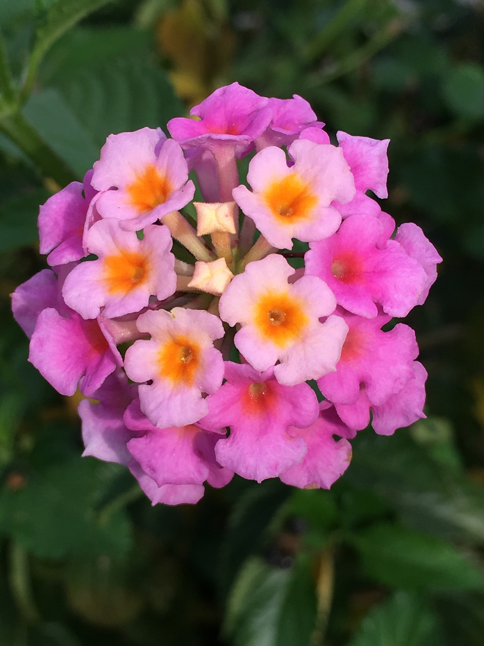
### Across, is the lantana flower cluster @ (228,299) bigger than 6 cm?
No

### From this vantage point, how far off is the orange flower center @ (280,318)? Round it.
7 cm

